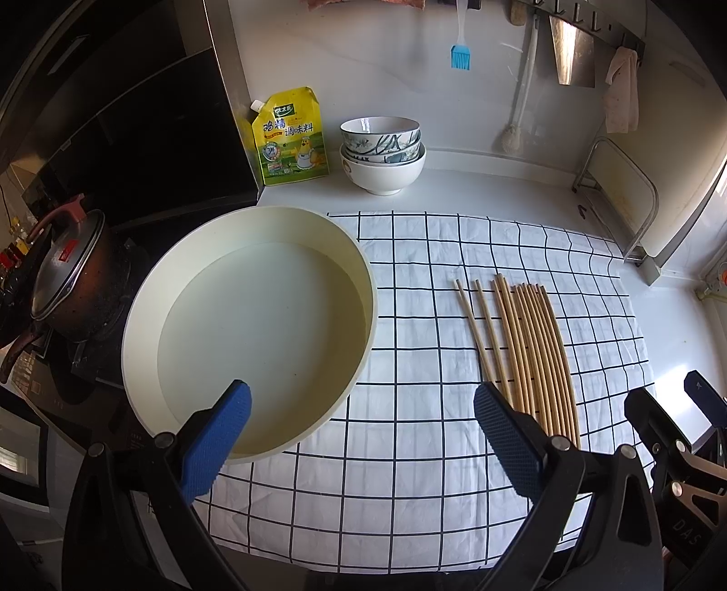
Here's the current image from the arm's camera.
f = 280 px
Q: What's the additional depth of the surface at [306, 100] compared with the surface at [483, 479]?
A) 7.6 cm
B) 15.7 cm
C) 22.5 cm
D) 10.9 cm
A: B)
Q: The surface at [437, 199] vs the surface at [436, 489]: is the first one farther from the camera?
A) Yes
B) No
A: A)
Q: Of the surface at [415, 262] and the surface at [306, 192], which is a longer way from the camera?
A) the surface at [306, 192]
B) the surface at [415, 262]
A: A)
